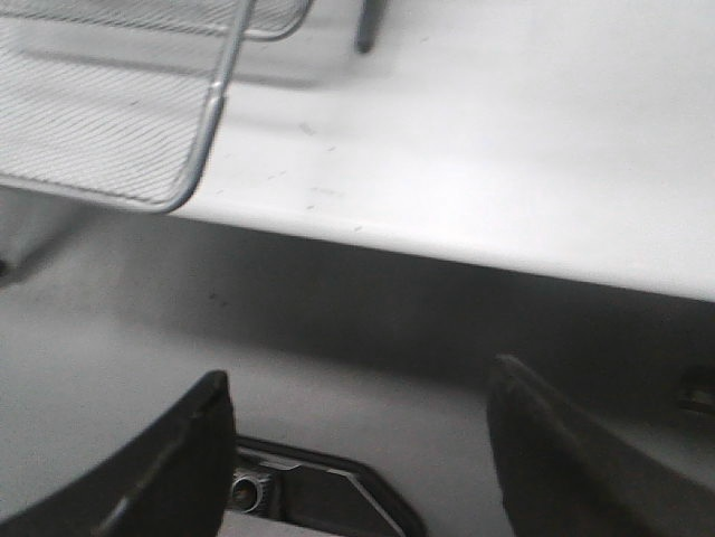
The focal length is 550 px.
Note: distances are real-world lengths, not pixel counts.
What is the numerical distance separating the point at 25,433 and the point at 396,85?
1154mm

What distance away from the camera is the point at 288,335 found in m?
1.10

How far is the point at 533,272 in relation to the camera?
30.6 cm

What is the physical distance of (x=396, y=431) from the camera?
1.01m

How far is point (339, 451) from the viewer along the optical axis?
102.4cm

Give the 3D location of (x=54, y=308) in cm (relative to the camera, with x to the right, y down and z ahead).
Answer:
(-64.7, 11.4, 119.9)

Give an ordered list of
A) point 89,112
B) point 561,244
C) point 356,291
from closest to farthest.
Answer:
point 561,244, point 89,112, point 356,291

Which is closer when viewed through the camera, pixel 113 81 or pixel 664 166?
pixel 664 166

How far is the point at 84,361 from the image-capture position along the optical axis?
3.804 feet

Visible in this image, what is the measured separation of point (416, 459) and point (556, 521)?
97.8 cm

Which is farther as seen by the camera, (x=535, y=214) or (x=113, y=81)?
(x=113, y=81)

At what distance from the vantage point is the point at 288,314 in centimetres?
110.5

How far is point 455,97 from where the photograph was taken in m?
0.33

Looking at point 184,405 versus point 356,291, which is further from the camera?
point 356,291

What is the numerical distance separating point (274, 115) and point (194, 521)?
287 millimetres

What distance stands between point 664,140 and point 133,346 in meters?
1.09

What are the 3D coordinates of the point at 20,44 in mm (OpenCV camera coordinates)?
(-234, -148, 389)

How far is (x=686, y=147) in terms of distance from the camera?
30.2cm

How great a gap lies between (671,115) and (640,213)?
0.06 metres

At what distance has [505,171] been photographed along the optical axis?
314 mm

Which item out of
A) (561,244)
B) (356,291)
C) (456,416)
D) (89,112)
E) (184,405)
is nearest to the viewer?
(184,405)

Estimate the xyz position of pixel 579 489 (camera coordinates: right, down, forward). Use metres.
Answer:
(0.029, 0.030, 0.072)

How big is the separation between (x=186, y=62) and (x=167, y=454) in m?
0.33
